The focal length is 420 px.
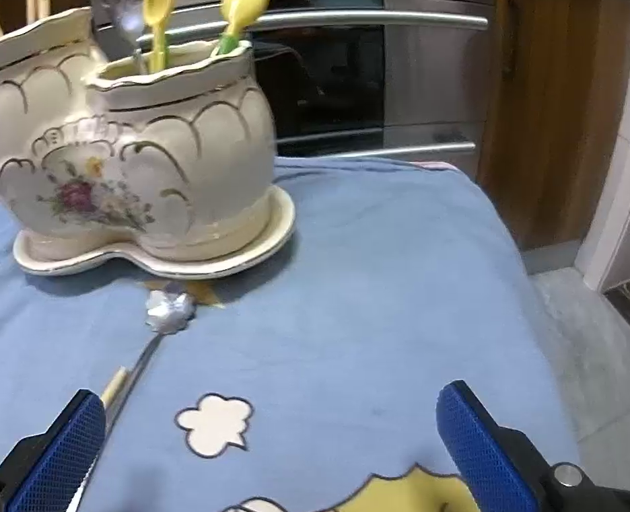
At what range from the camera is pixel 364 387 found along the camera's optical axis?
0.551ft

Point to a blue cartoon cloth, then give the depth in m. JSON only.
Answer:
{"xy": [374, 303], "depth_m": 0.207}

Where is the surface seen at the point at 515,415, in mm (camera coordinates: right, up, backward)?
(86, -65, -150)

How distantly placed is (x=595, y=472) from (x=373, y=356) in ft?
2.39

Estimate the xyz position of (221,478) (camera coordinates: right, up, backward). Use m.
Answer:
(-0.033, -0.082, -0.135)

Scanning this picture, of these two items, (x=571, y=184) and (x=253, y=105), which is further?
(x=571, y=184)

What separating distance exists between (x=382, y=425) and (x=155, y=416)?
9.4 centimetres

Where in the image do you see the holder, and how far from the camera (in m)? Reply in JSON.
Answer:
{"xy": [138, 148], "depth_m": 0.158}

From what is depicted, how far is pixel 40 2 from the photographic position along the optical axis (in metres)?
0.18

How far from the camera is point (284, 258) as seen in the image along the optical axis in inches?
9.29

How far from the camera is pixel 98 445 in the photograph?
0.10 metres

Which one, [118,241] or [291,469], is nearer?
[291,469]

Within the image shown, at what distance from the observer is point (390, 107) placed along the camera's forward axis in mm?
609

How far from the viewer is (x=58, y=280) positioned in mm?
223

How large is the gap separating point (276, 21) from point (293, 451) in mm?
477

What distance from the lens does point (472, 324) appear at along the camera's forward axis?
7.52 inches

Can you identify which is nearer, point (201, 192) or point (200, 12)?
point (201, 192)

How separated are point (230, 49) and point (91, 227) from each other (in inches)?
4.75

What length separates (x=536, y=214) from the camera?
0.84 meters
